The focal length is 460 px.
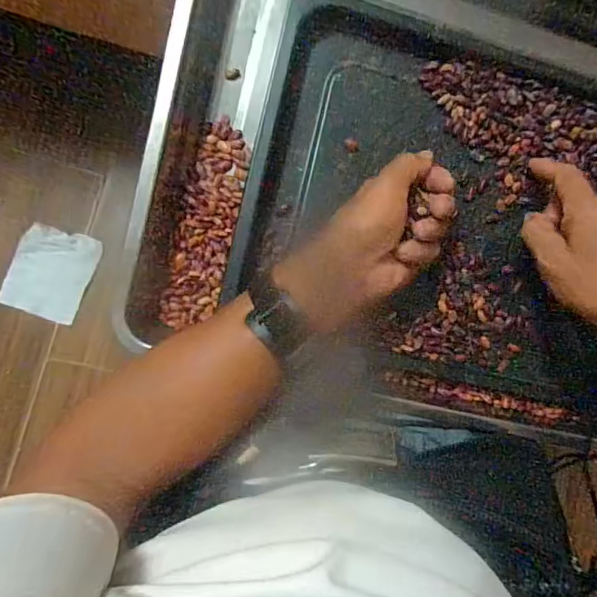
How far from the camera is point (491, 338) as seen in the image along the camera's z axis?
400 mm

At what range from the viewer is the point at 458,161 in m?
0.402

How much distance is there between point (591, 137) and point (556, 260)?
0.146 meters

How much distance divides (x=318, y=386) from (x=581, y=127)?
0.330 meters

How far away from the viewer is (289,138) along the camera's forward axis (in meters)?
0.406

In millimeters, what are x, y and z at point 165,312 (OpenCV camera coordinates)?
(-105, 12, 414)

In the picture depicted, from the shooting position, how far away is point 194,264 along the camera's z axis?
41.3 centimetres

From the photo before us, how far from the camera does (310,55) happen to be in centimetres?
39.9

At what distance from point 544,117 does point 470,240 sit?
0.422ft

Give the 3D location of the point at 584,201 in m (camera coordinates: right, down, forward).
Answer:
(0.222, -0.076, 0.326)

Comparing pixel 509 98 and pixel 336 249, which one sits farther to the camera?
pixel 509 98

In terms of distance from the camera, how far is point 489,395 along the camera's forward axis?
394 mm

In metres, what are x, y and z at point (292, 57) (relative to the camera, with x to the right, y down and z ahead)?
(0.000, -0.200, 0.395)

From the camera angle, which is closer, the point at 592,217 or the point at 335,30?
the point at 592,217

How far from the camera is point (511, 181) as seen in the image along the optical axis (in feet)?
1.309

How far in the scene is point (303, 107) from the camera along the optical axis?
405 millimetres

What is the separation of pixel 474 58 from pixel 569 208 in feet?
0.539

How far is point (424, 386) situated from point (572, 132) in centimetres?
26.8

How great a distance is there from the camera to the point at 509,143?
0.395 metres

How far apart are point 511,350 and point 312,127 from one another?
0.267 meters

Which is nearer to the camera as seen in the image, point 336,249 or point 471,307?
point 336,249
